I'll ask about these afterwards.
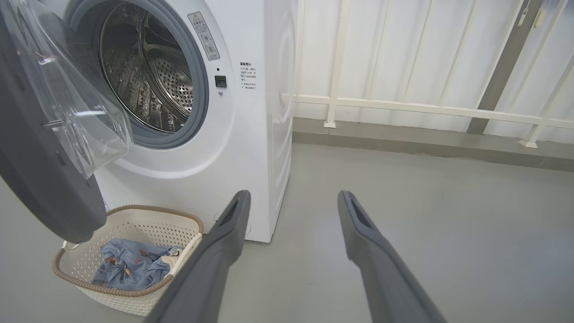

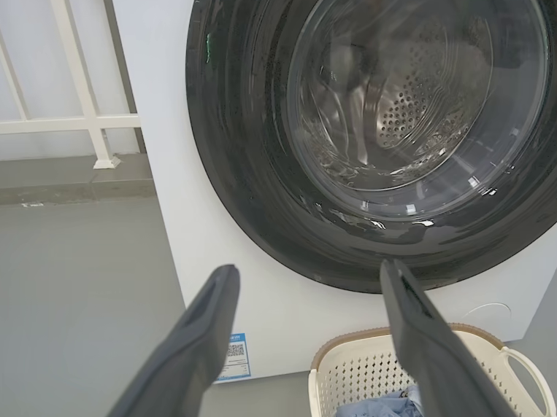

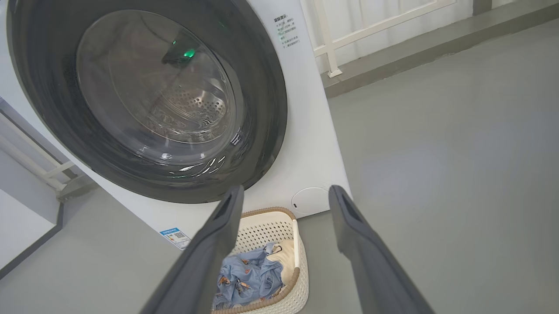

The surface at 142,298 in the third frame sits 61.7cm from the camera.
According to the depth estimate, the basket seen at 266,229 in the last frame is 56.4cm from the camera.
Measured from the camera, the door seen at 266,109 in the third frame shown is 36.7cm away.
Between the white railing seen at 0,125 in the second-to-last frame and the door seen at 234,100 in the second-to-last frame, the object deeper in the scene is the white railing.
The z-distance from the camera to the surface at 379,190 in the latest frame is 60.6cm.
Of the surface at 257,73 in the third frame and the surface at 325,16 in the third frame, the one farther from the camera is the surface at 325,16 in the third frame.
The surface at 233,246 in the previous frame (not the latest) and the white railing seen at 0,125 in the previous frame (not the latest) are 113.8cm apart.
